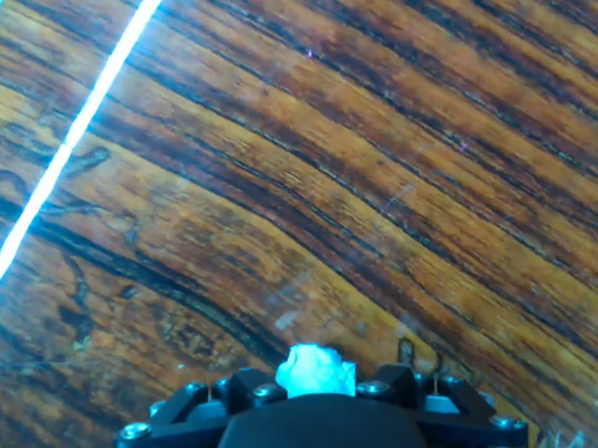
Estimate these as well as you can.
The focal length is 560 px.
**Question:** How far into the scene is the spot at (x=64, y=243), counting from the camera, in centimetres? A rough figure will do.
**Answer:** Roughly 30 centimetres from the viewpoint.

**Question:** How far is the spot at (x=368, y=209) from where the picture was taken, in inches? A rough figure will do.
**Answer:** The spot at (x=368, y=209) sits about 11 inches away.

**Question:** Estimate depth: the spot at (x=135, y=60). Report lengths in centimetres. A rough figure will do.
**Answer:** The depth is 28 centimetres.

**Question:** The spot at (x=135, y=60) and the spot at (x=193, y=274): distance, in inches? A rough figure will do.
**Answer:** Just about 4 inches.

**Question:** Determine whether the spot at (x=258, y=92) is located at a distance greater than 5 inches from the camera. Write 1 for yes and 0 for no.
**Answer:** 1

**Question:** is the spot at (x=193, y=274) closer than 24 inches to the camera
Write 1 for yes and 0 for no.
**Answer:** 1

